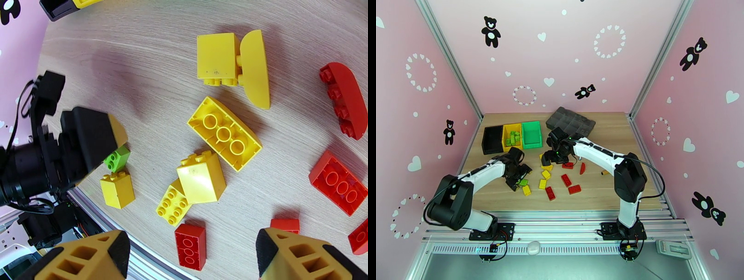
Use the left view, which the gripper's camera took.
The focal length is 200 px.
lateral move to align with the yellow legos near column 224, row 134 = right 1 in
the yellow legos near column 224, row 134 camera range = 7 in
